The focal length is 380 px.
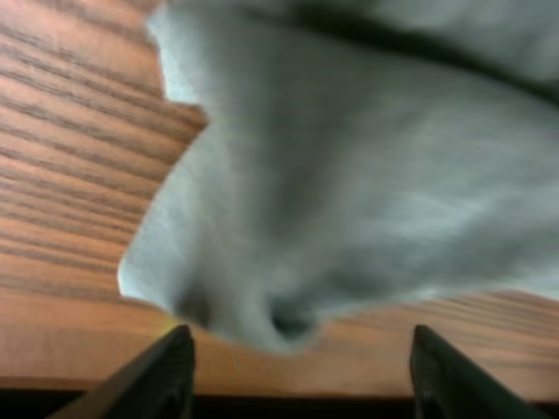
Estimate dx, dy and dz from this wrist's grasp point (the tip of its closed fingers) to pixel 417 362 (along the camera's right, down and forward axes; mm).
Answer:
(27, 2, -8)

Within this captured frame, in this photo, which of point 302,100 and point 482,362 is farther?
point 482,362

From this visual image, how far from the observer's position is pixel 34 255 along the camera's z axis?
121mm

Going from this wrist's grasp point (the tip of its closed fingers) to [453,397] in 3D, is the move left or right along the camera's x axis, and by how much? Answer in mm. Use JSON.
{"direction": "right", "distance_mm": 26}

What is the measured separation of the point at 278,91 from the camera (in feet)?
0.253

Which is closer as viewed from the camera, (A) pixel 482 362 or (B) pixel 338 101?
(B) pixel 338 101

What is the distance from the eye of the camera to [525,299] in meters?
0.171

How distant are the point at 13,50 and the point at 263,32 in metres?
0.047

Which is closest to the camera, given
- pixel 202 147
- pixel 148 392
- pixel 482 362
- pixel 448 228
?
pixel 148 392

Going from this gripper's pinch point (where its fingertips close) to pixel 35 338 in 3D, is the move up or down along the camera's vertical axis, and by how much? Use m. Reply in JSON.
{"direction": "down", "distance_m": 0.020}

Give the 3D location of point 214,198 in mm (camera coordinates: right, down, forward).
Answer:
(-16, -3, 99)

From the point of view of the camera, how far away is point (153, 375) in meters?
0.072

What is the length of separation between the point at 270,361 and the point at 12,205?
145mm

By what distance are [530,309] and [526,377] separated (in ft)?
0.475

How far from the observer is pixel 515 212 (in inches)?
4.30

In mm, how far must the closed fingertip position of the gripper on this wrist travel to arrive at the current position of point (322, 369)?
143

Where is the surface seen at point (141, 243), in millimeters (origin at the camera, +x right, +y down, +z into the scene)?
(-40, 10, 114)

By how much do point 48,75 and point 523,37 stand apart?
9.6 cm

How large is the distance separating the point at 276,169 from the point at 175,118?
0.084 feet

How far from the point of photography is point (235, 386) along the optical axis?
23.3cm

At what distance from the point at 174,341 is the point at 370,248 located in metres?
0.062

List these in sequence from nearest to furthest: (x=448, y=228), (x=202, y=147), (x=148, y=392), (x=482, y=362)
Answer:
1. (x=148, y=392)
2. (x=202, y=147)
3. (x=448, y=228)
4. (x=482, y=362)

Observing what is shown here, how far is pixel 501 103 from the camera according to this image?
3.26 inches

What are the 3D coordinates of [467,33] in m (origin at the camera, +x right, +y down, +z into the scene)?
(0.038, -0.035, 0.073)

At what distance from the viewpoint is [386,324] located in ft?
0.589

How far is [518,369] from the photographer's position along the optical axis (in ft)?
0.844

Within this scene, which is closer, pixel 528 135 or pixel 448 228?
pixel 528 135
